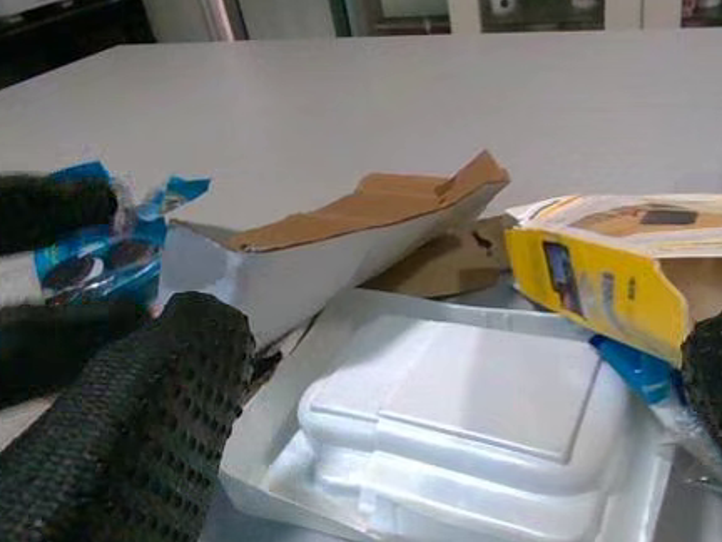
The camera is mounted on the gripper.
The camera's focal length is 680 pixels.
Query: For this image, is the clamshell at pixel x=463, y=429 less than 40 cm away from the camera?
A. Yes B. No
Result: A
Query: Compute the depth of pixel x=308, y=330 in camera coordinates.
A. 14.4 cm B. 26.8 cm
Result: B
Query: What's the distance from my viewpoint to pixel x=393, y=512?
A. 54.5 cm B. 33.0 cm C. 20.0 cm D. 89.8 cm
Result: C
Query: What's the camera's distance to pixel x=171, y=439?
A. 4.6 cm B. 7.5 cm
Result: B
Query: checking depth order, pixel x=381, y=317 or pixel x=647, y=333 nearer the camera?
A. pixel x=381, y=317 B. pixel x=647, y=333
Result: B
